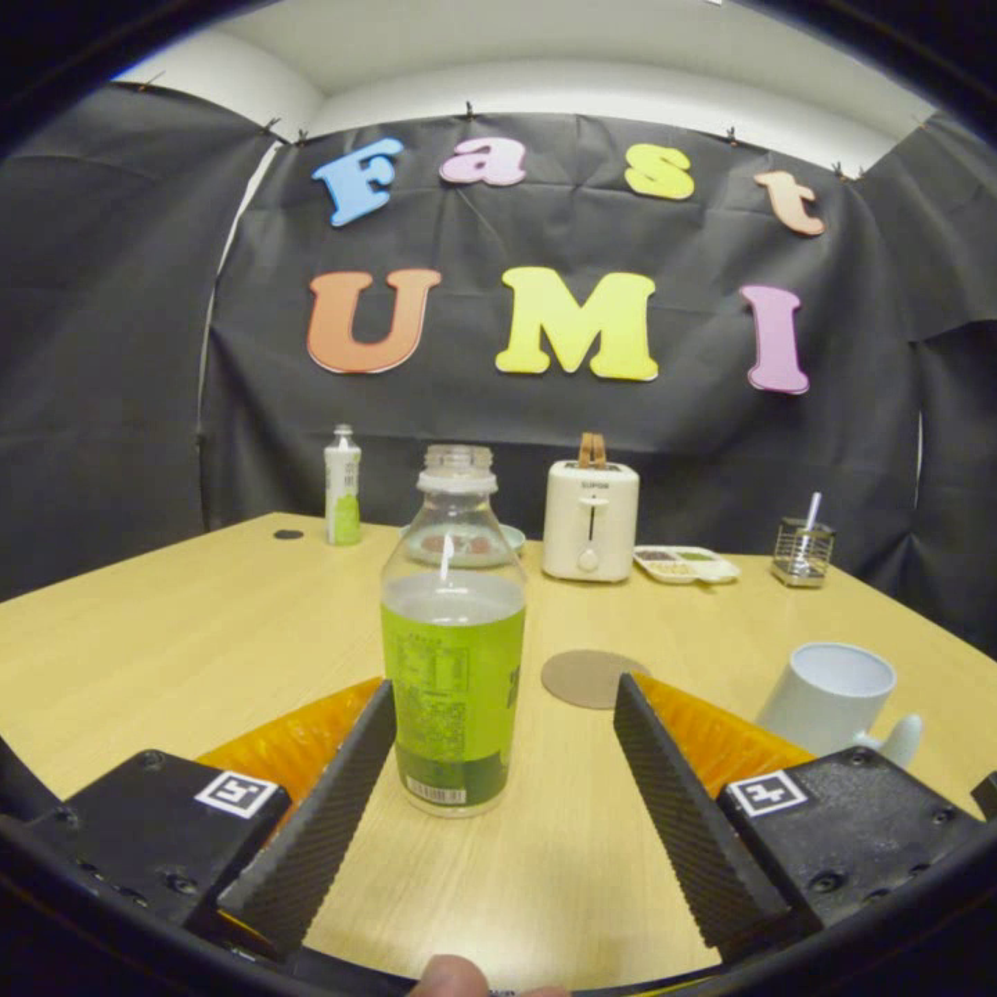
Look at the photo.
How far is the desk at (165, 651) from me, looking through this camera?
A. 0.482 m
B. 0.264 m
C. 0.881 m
B. 0.264 m

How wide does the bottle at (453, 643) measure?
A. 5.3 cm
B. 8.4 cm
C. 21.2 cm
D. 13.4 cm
A. 5.3 cm

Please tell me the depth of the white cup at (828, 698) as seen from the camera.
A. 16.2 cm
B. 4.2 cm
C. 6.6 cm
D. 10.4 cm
A. 16.2 cm

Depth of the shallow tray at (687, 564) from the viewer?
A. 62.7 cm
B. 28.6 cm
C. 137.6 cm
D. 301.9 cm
A. 62.7 cm

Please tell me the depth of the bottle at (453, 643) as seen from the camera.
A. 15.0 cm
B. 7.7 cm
A. 15.0 cm

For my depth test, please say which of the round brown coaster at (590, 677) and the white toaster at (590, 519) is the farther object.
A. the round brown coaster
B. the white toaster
B. the white toaster

